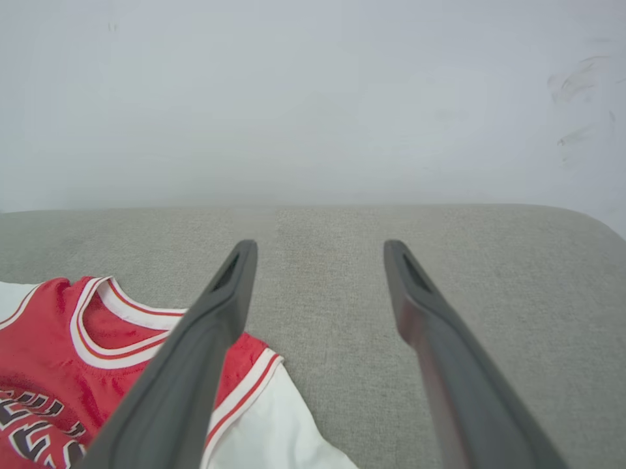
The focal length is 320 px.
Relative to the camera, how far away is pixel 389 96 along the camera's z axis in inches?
20.05

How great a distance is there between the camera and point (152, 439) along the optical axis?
0.176ft

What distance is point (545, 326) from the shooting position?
0.845ft

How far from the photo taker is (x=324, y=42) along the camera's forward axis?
0.479 metres

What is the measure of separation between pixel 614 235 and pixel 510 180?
0.218 m

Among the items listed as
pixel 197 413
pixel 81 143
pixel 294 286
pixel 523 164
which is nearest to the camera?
pixel 197 413

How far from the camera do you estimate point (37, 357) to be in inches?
10.40

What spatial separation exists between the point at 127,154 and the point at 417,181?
59.4 cm

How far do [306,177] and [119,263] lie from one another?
14.07 inches

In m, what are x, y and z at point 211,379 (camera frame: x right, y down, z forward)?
(-0.023, 0.033, 0.072)

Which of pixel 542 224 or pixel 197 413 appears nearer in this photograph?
pixel 197 413

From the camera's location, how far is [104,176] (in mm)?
712

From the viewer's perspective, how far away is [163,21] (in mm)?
499

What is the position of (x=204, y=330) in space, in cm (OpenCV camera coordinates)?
(-2.6, 2.3, 7.5)

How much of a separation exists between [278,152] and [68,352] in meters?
0.445

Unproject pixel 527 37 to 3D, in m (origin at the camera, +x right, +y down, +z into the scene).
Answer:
(0.303, -0.279, 0.430)

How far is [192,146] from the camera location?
62.5cm

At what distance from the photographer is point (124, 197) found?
73.9 centimetres

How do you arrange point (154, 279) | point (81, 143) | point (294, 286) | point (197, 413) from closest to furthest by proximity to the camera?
point (197, 413)
point (294, 286)
point (154, 279)
point (81, 143)

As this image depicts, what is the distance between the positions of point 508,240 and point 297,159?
385 mm

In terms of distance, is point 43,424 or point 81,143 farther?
point 81,143

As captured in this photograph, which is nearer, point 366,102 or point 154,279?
point 154,279

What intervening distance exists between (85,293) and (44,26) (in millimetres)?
536
